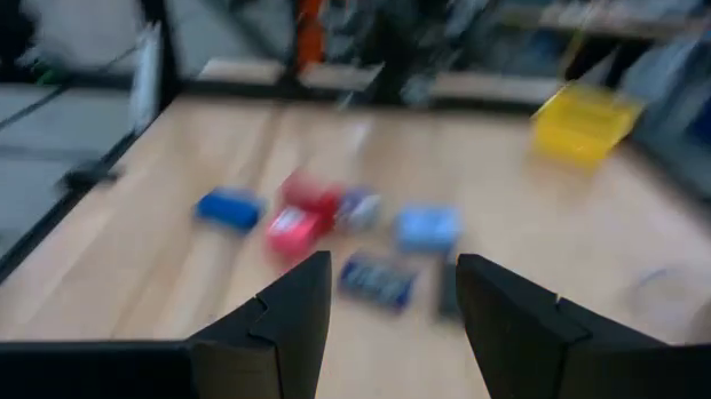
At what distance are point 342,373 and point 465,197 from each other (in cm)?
26.7

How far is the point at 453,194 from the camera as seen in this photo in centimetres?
45.0

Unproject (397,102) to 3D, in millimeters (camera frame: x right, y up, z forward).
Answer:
(73, 167, 632)

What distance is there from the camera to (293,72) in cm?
59.5

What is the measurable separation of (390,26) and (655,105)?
3473 millimetres

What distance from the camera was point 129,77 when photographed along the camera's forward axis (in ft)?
2.00

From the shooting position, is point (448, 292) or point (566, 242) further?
point (566, 242)

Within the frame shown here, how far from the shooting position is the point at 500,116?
0.65m

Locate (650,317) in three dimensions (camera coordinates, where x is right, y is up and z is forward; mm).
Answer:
(261, -104, 320)

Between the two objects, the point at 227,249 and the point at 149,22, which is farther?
the point at 149,22

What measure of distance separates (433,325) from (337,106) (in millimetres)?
414

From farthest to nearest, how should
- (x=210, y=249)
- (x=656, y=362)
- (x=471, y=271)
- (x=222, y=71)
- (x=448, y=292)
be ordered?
(x=222, y=71), (x=210, y=249), (x=448, y=292), (x=471, y=271), (x=656, y=362)

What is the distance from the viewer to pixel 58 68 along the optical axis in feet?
1.98

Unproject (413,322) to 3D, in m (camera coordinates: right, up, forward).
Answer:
(0.048, -0.101, 0.300)

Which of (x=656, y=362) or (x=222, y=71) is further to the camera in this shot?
(x=222, y=71)

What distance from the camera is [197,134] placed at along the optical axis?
52.1 cm

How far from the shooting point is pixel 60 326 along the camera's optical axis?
0.27 m

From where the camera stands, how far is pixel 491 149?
552 mm

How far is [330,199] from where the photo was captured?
14.01 inches

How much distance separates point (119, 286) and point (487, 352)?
32.1cm

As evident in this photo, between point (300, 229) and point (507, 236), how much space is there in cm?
22.2

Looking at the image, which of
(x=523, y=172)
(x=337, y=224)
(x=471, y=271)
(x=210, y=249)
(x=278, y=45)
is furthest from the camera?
(x=278, y=45)

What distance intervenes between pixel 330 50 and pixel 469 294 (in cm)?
223.3
